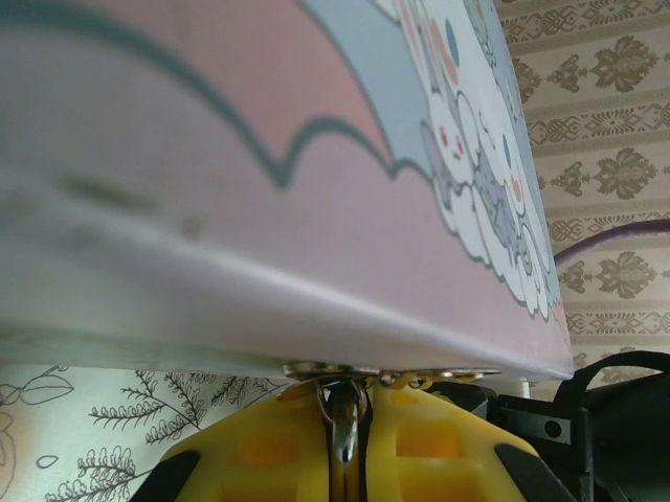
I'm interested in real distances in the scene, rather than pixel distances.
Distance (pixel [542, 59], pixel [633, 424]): 51.7 centimeters
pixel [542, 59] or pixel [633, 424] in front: pixel [633, 424]
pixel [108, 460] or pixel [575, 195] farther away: pixel [575, 195]
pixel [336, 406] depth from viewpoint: 6.8 centimeters
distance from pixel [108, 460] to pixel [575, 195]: 61.8 centimeters
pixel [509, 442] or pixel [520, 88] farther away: pixel [520, 88]
